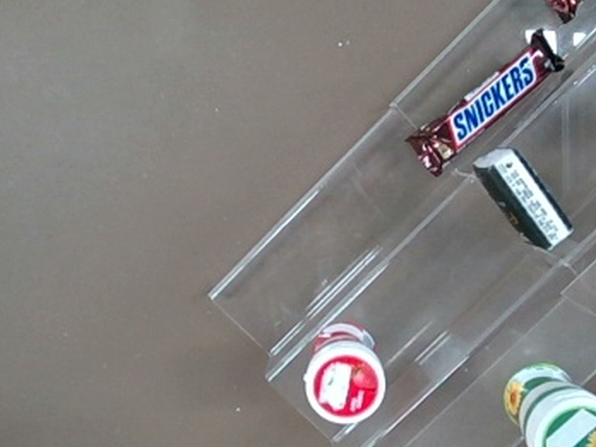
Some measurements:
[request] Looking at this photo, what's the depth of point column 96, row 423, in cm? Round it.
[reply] roughly 63 cm
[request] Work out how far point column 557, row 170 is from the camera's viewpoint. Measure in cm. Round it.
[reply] roughly 58 cm
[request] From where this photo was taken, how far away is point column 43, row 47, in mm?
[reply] roughly 604 mm
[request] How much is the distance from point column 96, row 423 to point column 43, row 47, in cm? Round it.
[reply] roughly 33 cm
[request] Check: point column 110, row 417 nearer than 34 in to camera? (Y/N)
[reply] Y
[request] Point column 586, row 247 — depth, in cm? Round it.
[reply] roughly 50 cm
